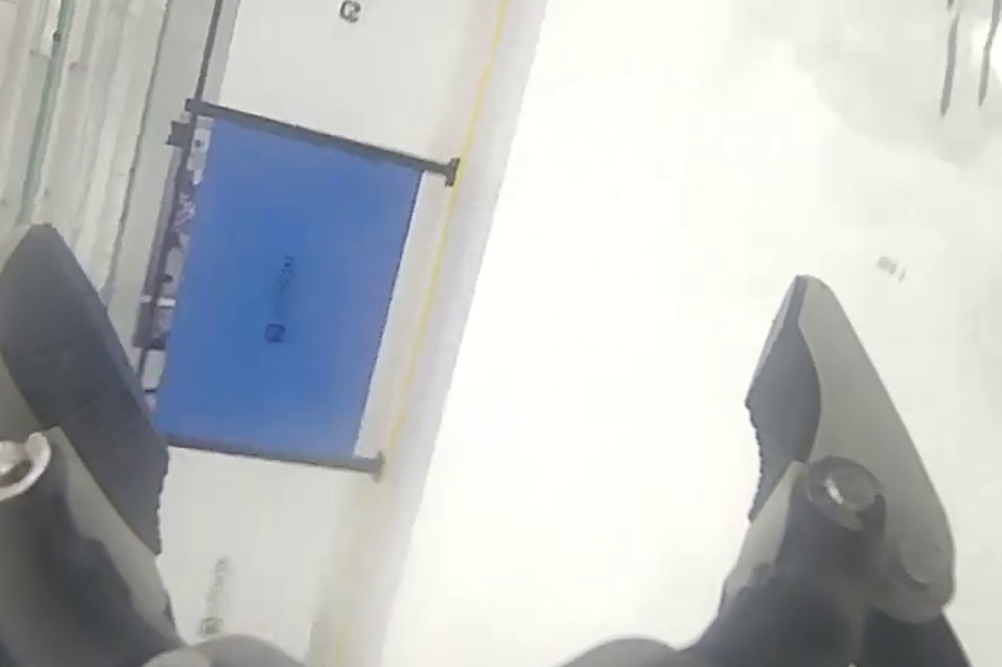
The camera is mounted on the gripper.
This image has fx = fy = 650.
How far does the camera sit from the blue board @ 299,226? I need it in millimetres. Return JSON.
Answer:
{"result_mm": 2735}
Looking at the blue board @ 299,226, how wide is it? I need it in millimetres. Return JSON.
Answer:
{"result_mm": 872}
